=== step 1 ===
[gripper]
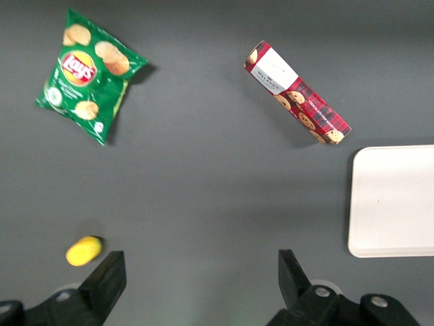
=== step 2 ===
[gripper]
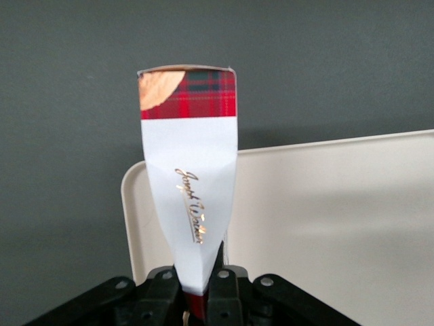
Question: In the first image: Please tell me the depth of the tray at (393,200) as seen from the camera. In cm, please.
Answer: 60.7 cm.

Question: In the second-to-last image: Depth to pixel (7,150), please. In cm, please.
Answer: 58.7 cm.

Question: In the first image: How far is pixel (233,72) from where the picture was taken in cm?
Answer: 55.6 cm, roughly.

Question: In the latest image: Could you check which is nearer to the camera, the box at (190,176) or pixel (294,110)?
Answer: That's the box at (190,176).

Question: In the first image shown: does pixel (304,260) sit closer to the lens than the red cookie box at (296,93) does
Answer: No

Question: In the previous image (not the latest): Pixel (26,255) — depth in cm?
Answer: Approximately 63.6 cm.

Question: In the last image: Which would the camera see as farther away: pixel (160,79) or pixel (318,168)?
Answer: Pixel (318,168) sits farther back.

